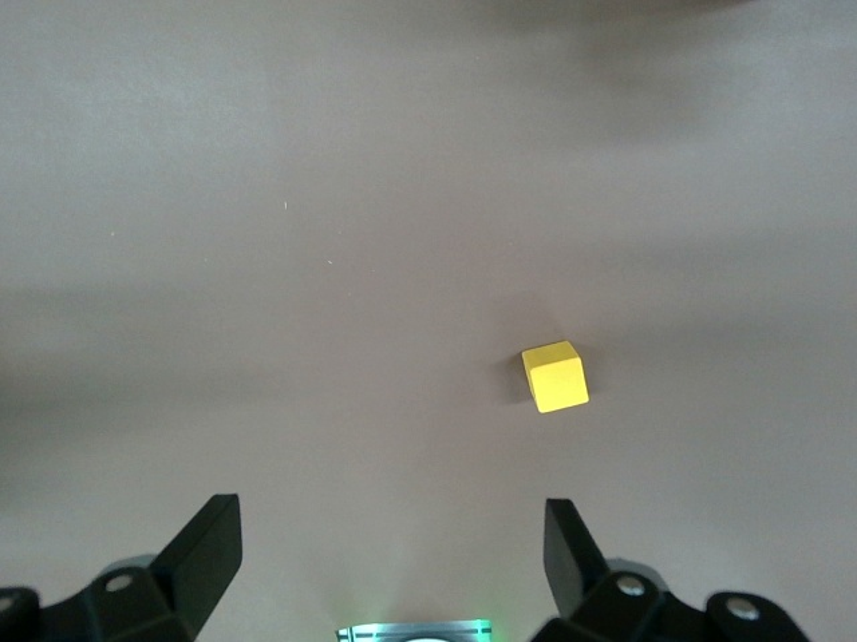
From the jaws, how far left or right is the yellow cube @ column 555, row 367?
a) right 5.1 inches b) left 5.1 inches
a

How far does the hand have to reach forward to get level with the yellow cube @ column 555, row 367?
a) 3.8 inches b) 23.4 inches c) 7.0 inches d) 12.7 inches
d

